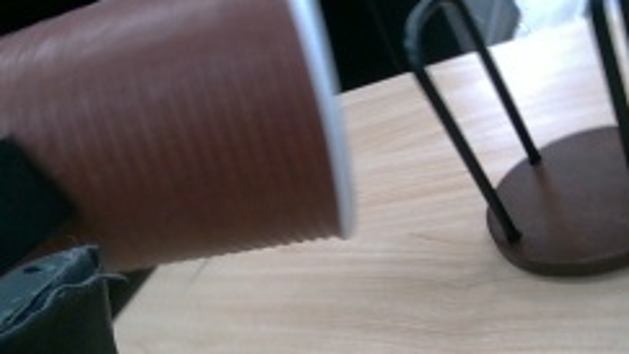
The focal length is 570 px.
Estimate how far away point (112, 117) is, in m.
0.13
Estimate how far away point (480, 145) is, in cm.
40.0
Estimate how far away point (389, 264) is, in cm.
35.3
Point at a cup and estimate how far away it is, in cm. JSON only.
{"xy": [130, 127], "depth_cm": 12.7}
